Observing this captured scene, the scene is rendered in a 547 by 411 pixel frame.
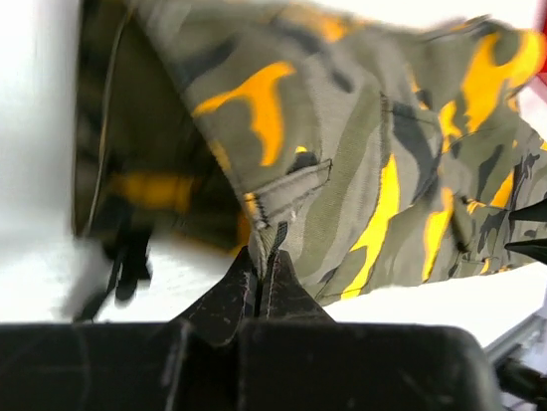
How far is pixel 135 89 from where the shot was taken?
6.50 inches

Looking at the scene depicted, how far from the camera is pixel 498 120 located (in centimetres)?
41.0

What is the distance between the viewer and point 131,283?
0.20m

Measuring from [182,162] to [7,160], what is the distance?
0.07m

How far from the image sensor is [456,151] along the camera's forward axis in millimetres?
398

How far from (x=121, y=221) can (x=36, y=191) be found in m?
0.04

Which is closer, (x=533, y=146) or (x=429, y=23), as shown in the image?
(x=429, y=23)

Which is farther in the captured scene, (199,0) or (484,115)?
(484,115)

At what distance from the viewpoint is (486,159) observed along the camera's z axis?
0.45 meters

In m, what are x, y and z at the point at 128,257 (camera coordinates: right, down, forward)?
(-0.071, 0.026, 0.193)

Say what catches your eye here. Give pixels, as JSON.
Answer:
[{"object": "fabric", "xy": [369, 161]}]

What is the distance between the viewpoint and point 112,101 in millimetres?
166

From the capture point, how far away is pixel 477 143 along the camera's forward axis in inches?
16.53

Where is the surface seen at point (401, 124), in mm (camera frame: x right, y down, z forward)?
(86, -54, 261)

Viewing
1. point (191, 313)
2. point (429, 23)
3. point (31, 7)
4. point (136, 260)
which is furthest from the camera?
point (429, 23)

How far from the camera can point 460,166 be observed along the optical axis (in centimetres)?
41.3

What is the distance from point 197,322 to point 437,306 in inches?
18.40
